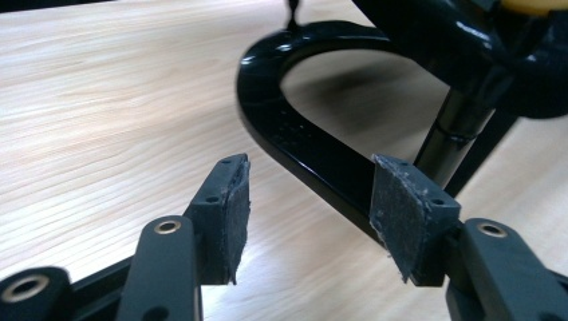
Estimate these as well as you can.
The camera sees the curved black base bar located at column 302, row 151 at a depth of 19.8 cm.
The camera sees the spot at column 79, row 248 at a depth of 15.2 cm.
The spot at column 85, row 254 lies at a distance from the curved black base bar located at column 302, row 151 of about 13.6 cm.
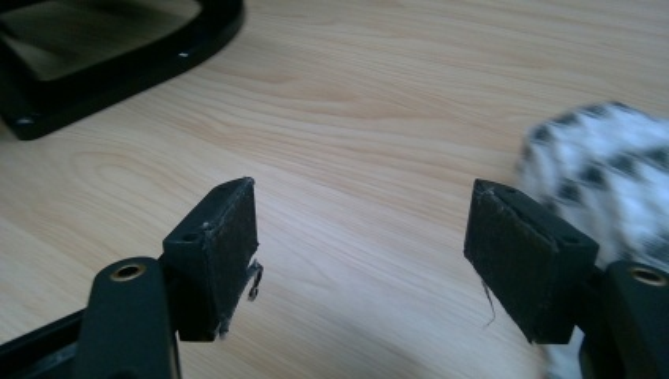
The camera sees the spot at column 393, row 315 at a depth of 14.0 cm.
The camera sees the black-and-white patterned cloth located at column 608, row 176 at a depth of 12.4 cm.
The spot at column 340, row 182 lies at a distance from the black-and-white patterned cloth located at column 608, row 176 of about 11.5 cm.
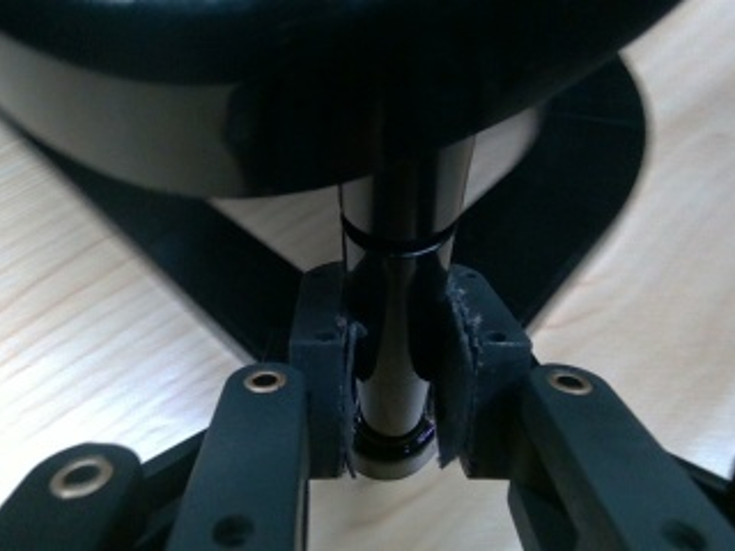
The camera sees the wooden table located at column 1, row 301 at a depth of 15.4 cm.
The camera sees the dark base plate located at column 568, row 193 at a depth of 18.3 cm.
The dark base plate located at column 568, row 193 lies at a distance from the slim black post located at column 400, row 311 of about 12.6 cm.
